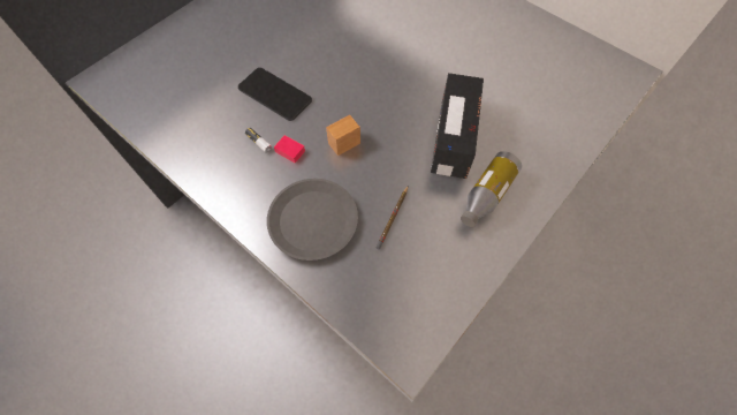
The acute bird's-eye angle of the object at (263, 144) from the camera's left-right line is 44 degrees.
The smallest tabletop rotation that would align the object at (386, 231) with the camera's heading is 25 degrees.
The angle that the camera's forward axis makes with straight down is 27 degrees.
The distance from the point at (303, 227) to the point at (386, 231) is 6.1 inches.
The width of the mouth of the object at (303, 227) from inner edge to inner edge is 6.3 inches.
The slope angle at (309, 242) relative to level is 0 degrees.
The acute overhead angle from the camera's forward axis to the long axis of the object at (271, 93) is 54 degrees.
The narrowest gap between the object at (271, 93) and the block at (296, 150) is 2.0 inches.
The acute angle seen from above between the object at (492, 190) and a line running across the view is 54 degrees.
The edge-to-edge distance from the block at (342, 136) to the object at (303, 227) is 2.7 inches.
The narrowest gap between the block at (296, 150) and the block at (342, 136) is 2.0 inches.
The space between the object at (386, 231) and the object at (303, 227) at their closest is 1.8 inches.
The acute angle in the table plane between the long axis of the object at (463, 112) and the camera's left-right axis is 79 degrees.
